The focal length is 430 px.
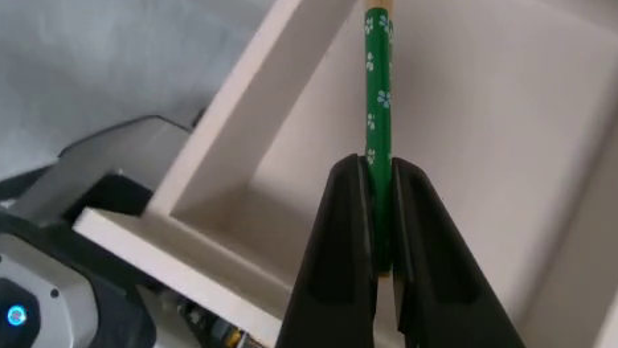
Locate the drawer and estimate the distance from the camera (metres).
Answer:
[492, 103], 0.455 metres

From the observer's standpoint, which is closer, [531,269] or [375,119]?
[375,119]

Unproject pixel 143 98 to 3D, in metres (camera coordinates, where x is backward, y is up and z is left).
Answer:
(-0.919, 0.154, 0.336)

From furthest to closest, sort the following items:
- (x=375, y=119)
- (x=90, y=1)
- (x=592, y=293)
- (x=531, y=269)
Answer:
(x=90, y=1) > (x=531, y=269) > (x=592, y=293) > (x=375, y=119)

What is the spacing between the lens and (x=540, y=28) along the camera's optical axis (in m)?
0.460

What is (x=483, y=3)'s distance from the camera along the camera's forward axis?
0.472m

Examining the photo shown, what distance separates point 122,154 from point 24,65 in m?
0.500

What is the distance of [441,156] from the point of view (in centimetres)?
45.5

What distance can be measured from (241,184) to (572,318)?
1.092 feet

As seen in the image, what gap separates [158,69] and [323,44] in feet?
1.848

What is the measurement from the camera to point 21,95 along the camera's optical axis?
38.15 inches

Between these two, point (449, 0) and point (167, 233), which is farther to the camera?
point (449, 0)

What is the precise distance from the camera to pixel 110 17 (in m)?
0.955

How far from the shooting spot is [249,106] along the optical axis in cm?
38.6

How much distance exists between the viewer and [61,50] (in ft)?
3.162

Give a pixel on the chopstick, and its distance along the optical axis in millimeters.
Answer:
(377,37), 121 millimeters

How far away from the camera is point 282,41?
370mm

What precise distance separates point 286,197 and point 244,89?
154 millimetres

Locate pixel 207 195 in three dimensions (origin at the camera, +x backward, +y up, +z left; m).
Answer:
(-0.406, -0.020, 0.092)
